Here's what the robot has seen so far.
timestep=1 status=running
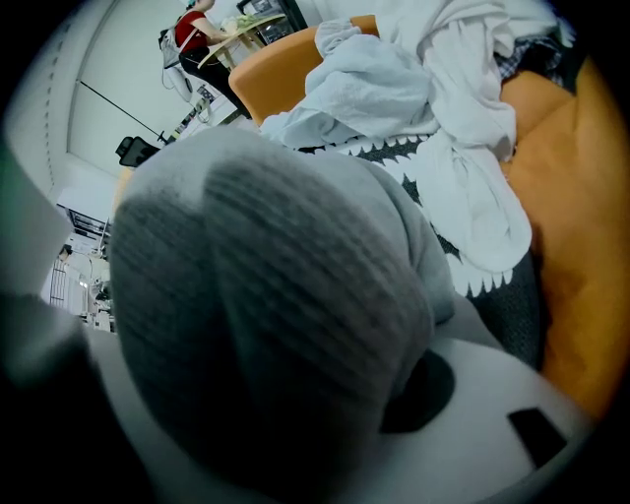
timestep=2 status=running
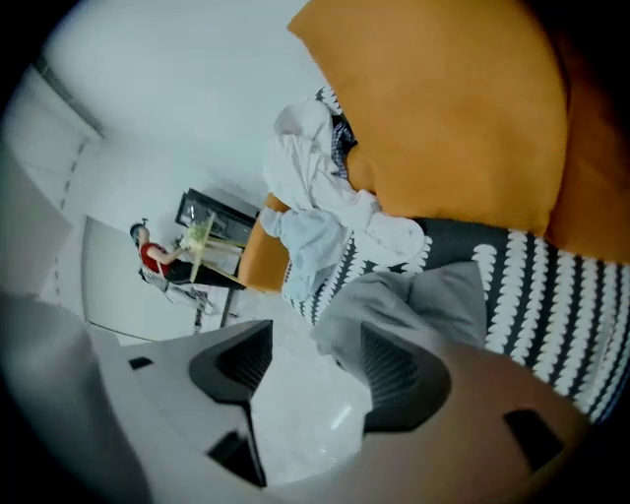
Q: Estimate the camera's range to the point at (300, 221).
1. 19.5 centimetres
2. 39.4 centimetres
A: 2. 39.4 centimetres
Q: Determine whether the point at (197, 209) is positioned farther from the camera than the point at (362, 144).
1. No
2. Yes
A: 2. Yes
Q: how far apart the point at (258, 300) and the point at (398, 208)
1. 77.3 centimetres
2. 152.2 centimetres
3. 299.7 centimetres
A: 2. 152.2 centimetres
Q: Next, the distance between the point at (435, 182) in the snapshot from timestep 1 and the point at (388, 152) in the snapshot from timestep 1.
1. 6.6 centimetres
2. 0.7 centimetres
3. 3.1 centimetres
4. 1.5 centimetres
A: 1. 6.6 centimetres
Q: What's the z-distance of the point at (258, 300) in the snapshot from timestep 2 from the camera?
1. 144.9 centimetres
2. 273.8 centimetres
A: 1. 144.9 centimetres
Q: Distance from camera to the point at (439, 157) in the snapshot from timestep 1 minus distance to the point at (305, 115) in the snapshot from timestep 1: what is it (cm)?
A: -2.3 centimetres
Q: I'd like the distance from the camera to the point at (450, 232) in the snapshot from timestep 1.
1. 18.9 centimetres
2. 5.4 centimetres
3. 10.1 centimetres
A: 3. 10.1 centimetres
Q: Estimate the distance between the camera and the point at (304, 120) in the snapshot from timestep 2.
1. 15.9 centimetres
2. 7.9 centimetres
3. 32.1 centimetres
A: 3. 32.1 centimetres
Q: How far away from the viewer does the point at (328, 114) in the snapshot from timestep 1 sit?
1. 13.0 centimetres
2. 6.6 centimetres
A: 1. 13.0 centimetres
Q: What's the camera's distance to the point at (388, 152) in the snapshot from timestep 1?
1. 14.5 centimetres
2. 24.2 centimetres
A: 1. 14.5 centimetres
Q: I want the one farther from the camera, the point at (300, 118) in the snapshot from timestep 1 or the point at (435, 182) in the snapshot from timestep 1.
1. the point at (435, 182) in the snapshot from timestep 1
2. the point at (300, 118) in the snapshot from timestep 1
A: 2. the point at (300, 118) in the snapshot from timestep 1
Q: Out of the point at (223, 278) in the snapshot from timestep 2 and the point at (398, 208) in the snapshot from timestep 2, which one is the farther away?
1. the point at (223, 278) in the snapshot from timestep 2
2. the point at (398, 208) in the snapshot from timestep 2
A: 1. the point at (223, 278) in the snapshot from timestep 2
